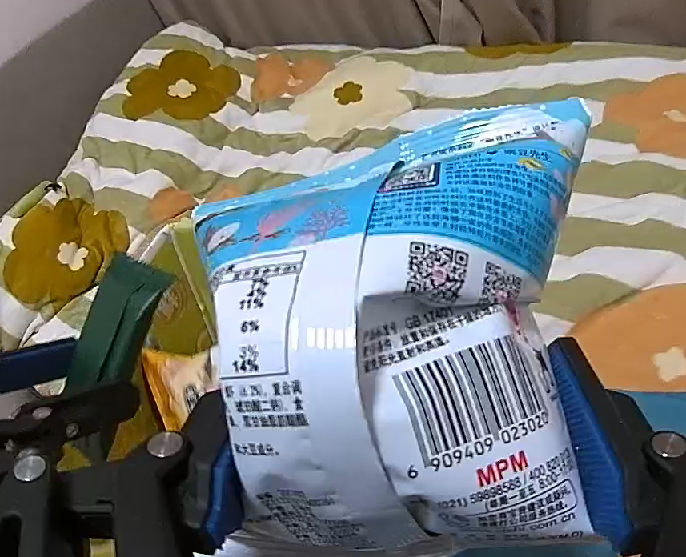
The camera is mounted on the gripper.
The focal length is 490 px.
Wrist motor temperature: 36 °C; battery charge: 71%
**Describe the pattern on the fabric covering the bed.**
Green and white stripes with large flowers

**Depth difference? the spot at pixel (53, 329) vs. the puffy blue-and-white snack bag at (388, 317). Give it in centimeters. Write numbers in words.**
Seventy-three centimetres

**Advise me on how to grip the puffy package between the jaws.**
Squeeze it gently so that it doesn't burst and its contents aren't crushed.

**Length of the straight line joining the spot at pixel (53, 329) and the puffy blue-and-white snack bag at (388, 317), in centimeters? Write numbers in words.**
Ninety-two centimetres

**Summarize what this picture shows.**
A gripper with blue-padded fingers holds a puffy blue-and-white snack bag above a bed with a striped, floral cover, with other packets lying nearby.

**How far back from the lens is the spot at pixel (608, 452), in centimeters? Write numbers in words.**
Seven centimetres

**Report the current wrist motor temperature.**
36 °C

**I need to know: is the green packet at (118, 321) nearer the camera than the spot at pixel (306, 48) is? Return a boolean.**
True

